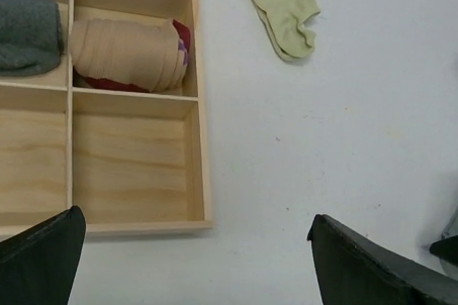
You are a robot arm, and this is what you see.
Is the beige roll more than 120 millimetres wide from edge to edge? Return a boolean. False
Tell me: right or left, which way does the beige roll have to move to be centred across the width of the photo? Right
